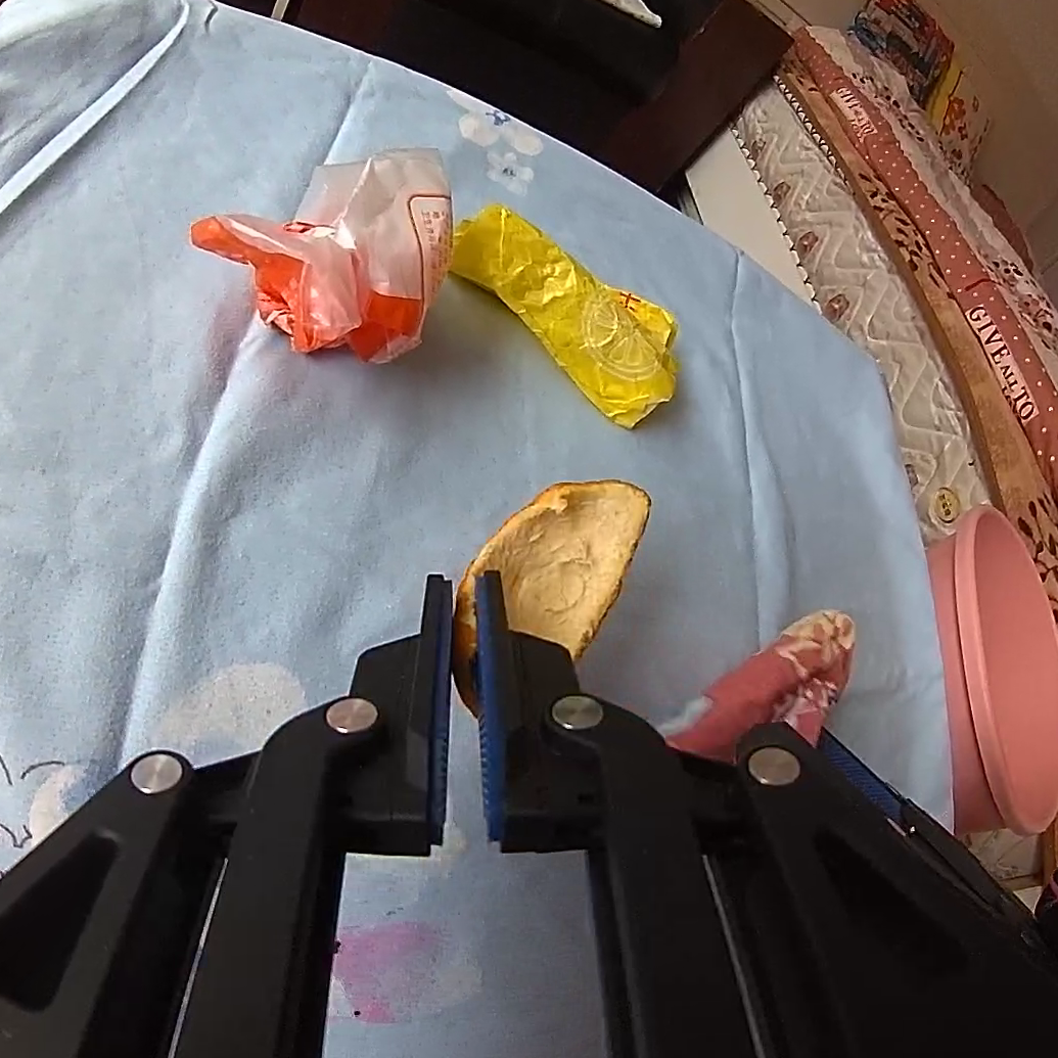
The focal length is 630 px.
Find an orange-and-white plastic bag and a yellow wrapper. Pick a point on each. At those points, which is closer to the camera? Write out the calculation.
Orange-and-white plastic bag: pixel (353, 274), depth ≈ 15.5 cm
Yellow wrapper: pixel (608, 338), depth ≈ 21.1 cm
Comparison: 15.5 < 21.1
Closer to the camera: orange-and-white plastic bag
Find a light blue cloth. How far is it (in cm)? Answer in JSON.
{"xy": [6, 509], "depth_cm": 11.9}
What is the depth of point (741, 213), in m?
1.139
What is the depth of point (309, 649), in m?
0.141
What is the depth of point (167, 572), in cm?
13.4
